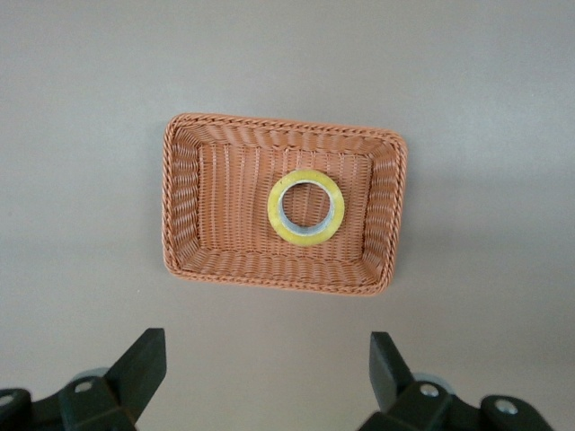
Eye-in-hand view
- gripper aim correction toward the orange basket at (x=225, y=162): left: 9 cm and up: 12 cm
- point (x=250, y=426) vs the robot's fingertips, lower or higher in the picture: lower
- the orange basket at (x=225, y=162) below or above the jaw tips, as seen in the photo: above
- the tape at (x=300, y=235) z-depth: 52 cm
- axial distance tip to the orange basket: 40 cm
